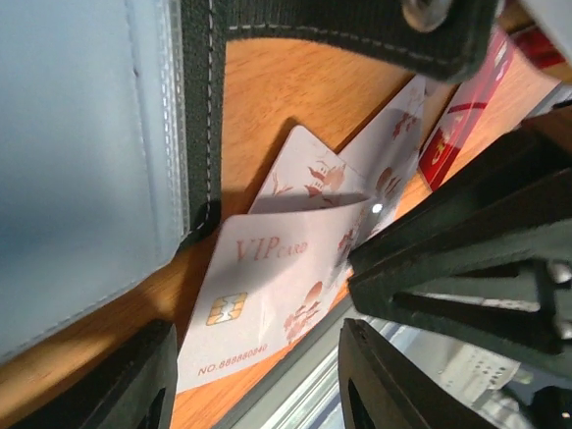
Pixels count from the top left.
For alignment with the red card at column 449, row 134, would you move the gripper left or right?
right
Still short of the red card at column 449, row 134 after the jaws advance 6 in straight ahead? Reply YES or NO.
NO
